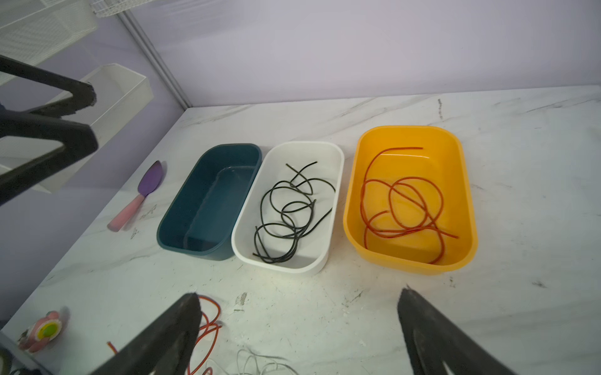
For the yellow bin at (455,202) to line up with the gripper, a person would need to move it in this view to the left.
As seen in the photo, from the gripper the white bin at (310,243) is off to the right.
